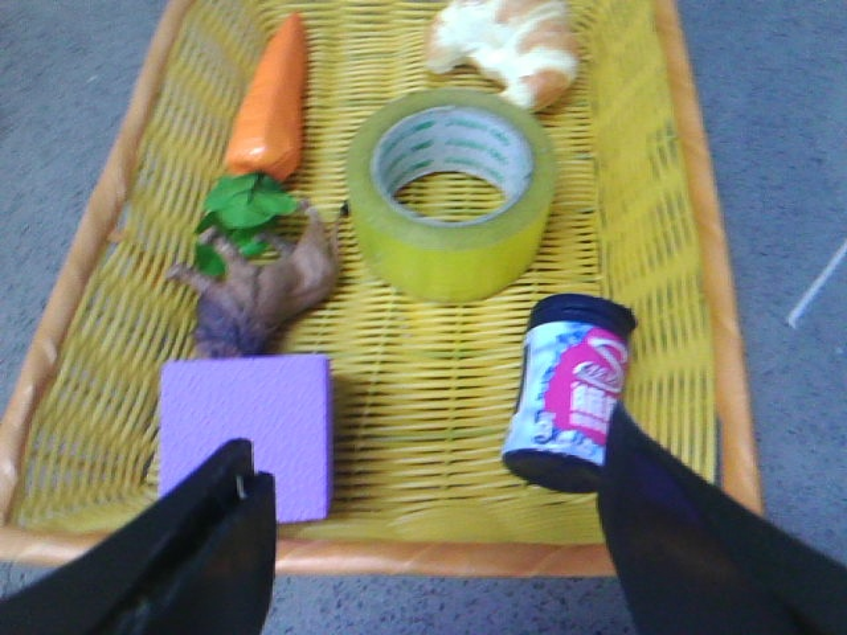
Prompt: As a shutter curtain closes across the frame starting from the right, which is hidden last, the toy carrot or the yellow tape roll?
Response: The toy carrot.

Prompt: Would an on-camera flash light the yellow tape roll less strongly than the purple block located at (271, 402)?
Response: Yes.

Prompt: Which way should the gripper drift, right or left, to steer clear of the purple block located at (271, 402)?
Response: Right.

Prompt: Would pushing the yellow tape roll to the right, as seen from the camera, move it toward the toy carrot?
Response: No.

